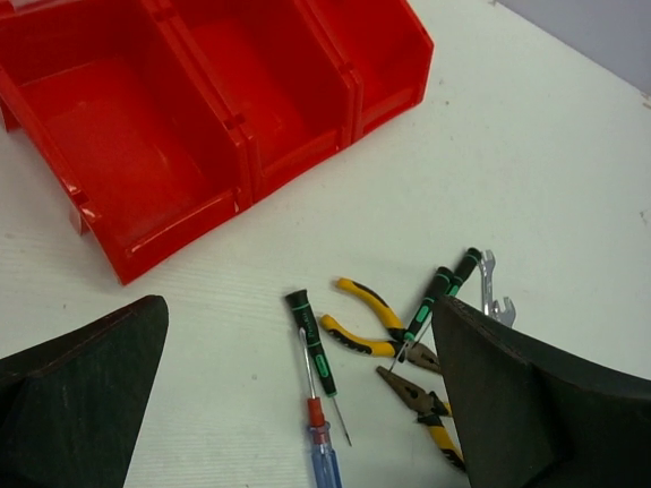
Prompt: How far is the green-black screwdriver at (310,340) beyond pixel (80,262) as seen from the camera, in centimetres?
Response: 6.4

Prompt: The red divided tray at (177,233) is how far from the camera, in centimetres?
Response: 31.9

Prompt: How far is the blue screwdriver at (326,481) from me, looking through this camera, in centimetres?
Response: 36.0

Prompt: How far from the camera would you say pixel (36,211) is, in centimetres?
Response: 31.1

